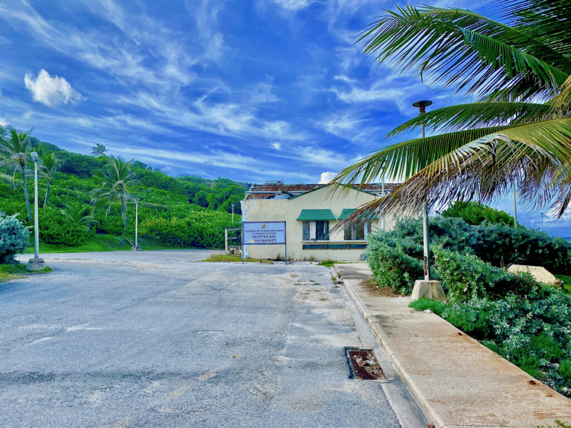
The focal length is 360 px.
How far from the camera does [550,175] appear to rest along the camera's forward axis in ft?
15.7

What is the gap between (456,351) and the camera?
4.62 meters

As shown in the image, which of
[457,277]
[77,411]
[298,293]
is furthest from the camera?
[298,293]

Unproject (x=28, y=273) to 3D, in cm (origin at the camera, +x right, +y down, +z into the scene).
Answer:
(-968, 223, 1362)

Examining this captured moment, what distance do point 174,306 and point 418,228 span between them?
815 cm

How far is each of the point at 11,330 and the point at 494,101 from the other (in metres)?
8.90

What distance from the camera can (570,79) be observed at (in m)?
3.94

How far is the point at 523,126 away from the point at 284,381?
148 inches

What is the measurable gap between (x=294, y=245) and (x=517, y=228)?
13.3 m

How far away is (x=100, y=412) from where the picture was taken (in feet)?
10.9

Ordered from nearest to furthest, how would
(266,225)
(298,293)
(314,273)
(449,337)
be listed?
(449,337), (298,293), (314,273), (266,225)

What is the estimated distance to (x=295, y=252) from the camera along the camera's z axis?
2369 cm

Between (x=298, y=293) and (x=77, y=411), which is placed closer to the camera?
(x=77, y=411)

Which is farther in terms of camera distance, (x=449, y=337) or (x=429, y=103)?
(x=429, y=103)

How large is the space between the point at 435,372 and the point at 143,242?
42945 mm

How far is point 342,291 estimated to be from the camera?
1070 cm

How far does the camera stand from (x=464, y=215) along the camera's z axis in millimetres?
17516

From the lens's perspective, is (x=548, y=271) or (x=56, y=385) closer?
(x=56, y=385)

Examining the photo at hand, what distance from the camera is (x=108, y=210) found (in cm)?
4147

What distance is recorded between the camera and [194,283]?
11898 mm

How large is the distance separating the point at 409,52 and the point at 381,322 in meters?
4.30

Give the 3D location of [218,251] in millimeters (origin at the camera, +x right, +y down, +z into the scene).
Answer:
(-6901, 3840, 37500)

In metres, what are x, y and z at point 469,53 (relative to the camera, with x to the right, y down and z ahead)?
(2.58, -2.25, 5.07)
